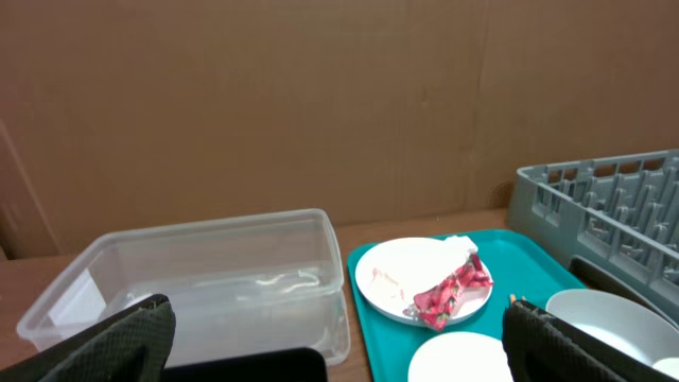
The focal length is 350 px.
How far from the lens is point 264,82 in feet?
1.82

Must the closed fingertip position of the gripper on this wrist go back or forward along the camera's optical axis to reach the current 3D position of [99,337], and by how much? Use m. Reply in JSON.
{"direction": "back", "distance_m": 0.028}

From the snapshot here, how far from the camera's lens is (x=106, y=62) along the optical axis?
52.3cm

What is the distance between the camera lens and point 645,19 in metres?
0.58

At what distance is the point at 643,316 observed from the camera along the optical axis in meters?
0.37

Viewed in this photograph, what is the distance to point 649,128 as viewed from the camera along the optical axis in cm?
66.9

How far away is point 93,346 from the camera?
0.07 metres

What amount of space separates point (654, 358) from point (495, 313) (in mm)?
152

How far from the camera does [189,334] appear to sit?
1.104ft

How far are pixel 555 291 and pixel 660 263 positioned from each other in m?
0.12

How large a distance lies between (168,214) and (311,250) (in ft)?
0.99

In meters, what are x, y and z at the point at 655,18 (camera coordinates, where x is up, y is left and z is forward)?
(0.297, -0.537, 0.585)

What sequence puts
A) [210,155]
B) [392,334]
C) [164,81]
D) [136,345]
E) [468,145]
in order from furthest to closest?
[468,145]
[210,155]
[164,81]
[392,334]
[136,345]

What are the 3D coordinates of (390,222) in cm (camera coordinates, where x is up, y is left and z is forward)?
(-5.8, -9.8, 67.3)

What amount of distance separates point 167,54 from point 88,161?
0.774 feet

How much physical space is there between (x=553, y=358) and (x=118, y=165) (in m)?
0.68

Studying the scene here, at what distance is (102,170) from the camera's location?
1.940 feet

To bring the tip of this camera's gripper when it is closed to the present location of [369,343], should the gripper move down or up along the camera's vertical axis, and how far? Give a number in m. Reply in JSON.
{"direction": "down", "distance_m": 0.139}

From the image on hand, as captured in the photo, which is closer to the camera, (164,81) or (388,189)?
(164,81)

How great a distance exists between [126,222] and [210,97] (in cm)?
29.0

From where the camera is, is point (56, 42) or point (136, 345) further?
point (56, 42)

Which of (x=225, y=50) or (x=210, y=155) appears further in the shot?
(x=210, y=155)

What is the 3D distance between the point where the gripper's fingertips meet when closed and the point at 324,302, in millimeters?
266

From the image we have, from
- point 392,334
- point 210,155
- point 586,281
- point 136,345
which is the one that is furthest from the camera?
point 210,155

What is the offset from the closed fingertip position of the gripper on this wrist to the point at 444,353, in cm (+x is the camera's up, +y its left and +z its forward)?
(-12.7, -10.4, 24.5)

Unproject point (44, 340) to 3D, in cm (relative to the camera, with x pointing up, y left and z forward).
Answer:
(-13.5, 27.1, 31.2)

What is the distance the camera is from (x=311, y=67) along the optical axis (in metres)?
0.55
